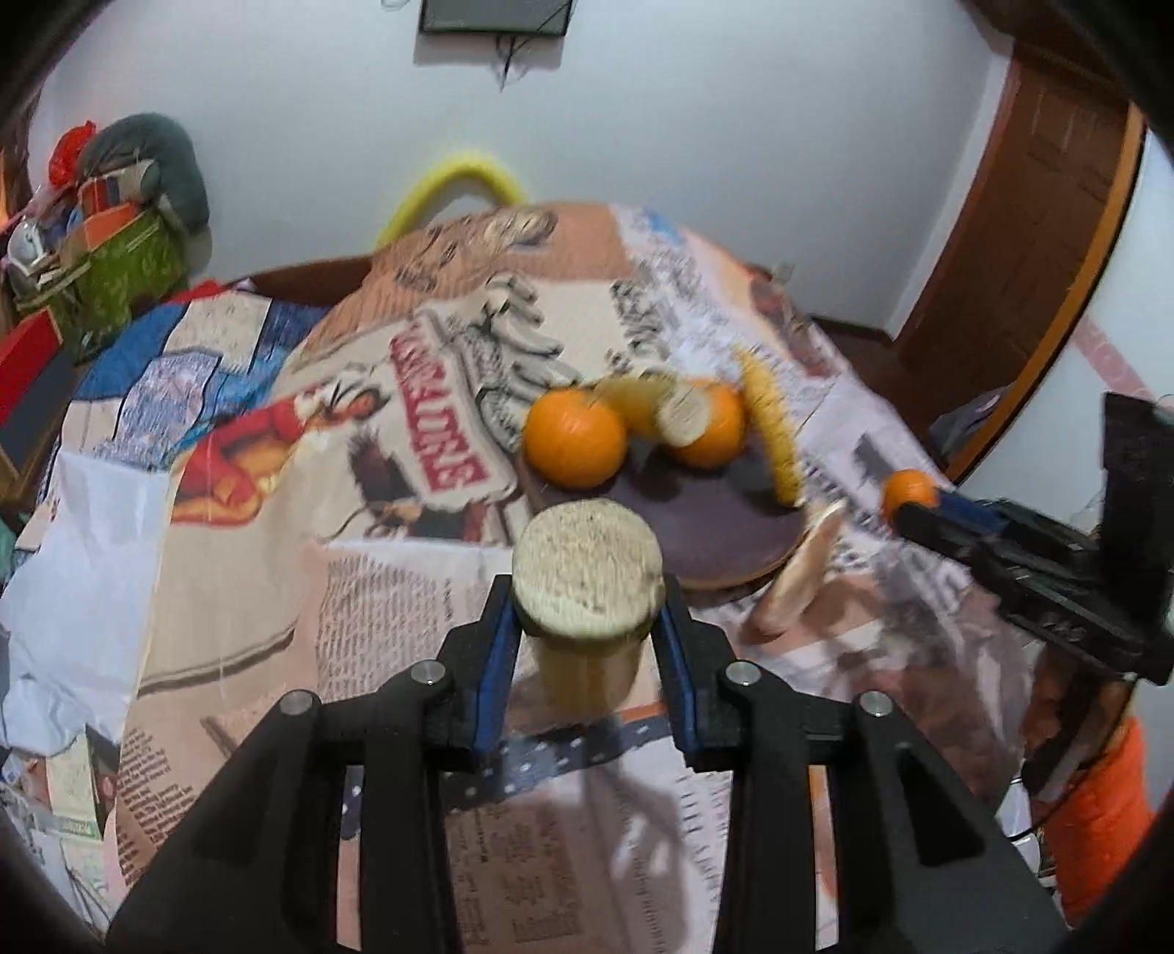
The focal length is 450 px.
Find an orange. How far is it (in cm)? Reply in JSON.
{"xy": [572, 439], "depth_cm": 25.2}
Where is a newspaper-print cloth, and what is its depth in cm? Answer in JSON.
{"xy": [381, 435], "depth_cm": 26.4}
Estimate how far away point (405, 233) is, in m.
1.177
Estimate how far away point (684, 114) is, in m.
1.068
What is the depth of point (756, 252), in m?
1.541
